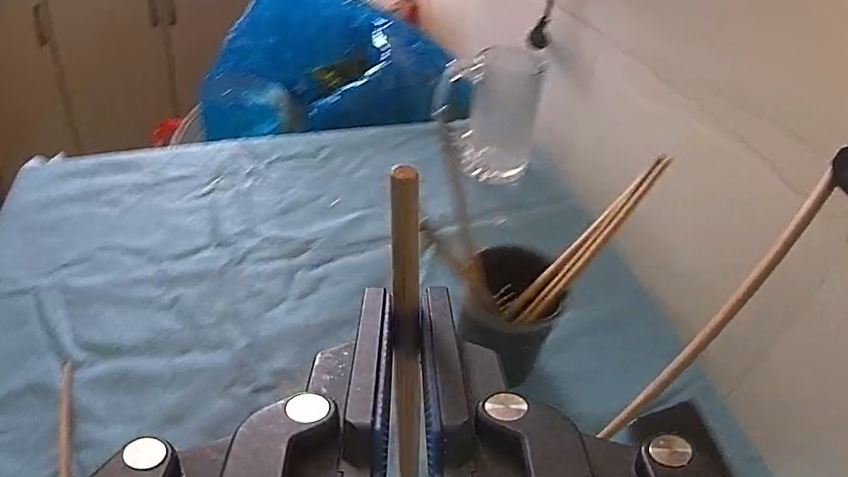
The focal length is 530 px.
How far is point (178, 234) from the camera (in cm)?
52.5
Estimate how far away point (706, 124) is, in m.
0.54
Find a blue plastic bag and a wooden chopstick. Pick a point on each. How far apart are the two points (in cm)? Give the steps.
Blue plastic bag: pixel (308, 81), depth: about 95.7 cm
Wooden chopstick: pixel (402, 244), depth: about 11.2 cm
Difference in the image plane: about 25.0 cm
Depth difference = 95.7 - 11.2 = 84.5 cm
Total distance = sqrt(difference in the image plane^2 + depth difference^2) = sqrt(25.0^2 + 84.5^2) = 88.1 cm
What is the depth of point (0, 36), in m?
1.22
